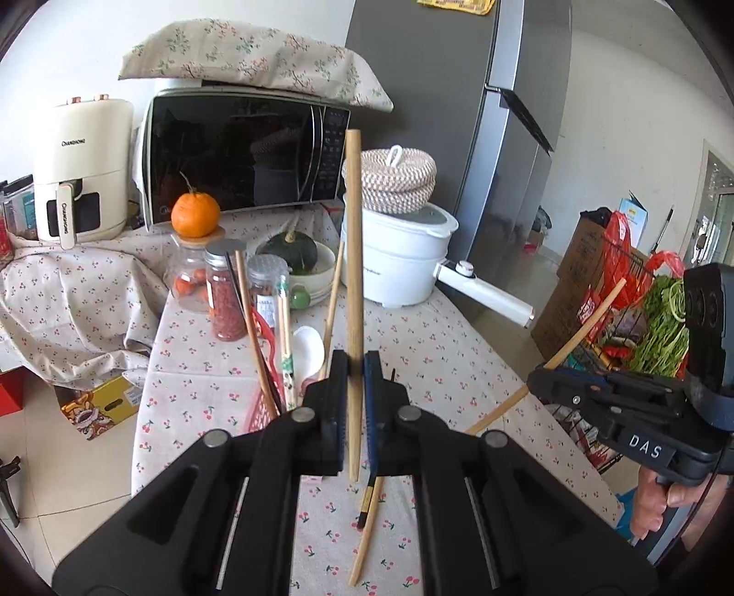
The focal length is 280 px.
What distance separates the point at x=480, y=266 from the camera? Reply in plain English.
The camera is separated from the point at x=480, y=266 by 77.8 centimetres.
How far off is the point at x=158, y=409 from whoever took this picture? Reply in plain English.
The point at x=158, y=409 sits 26.4 centimetres from the camera.
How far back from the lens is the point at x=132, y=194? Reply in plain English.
In camera coordinates, the point at x=132, y=194 has a depth of 46.8 centimetres.
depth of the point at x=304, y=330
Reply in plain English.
The z-distance from the camera to the point at x=304, y=330 is 23.5 centimetres.
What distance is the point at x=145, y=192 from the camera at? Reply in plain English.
Along the camera's viewing axis, the point at x=145, y=192 is 38.3 centimetres out.
